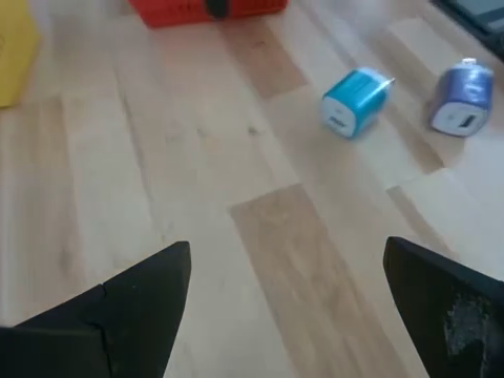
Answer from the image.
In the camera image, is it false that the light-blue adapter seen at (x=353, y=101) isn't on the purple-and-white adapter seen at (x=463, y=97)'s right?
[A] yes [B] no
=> B
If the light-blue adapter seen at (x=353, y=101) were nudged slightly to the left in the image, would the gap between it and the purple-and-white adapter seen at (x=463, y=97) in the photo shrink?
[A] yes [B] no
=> B
